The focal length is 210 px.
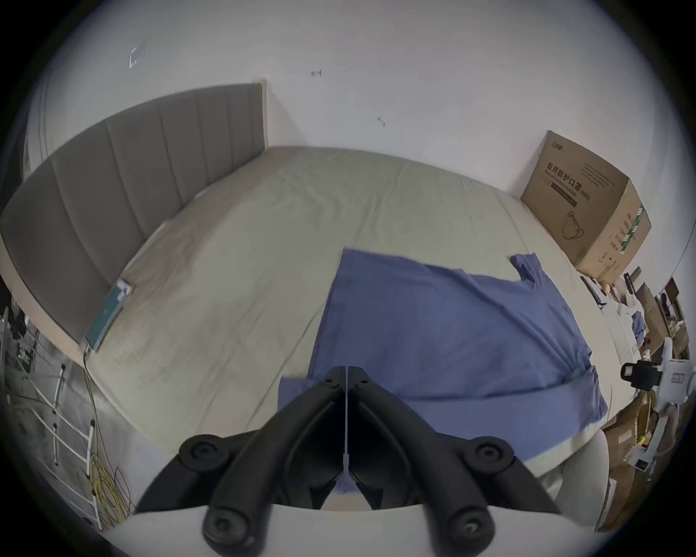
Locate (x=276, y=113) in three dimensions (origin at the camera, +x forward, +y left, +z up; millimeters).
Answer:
(777, 365, 835)

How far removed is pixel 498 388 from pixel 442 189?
0.68 meters

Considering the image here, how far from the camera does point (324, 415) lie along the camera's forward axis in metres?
0.07

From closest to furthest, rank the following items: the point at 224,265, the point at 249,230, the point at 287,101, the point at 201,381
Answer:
1. the point at 201,381
2. the point at 224,265
3. the point at 249,230
4. the point at 287,101

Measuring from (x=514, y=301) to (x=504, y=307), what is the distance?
0.161 ft

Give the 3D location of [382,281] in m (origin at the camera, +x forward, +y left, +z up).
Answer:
(0.337, -0.057, -0.004)

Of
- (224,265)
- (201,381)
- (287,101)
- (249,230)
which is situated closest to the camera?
(201,381)

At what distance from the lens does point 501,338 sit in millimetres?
280

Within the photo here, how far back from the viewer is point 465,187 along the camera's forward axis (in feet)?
2.43

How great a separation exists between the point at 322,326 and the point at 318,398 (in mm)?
200

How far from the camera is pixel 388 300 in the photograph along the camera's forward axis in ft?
1.02

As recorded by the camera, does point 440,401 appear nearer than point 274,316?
Yes

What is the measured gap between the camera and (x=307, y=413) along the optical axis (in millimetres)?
65

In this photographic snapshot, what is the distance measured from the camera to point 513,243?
49.3cm

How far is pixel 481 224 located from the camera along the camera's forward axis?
529mm

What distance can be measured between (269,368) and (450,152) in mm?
1141

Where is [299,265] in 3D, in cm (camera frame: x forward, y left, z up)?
(34.4, 8.4, 2.4)

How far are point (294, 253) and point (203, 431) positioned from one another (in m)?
0.31

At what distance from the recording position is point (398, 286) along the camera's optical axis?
33.2 centimetres

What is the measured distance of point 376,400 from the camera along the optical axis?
7.2 cm

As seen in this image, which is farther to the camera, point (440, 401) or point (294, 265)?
point (294, 265)

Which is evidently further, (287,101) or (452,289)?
(287,101)

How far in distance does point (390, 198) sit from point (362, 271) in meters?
0.31
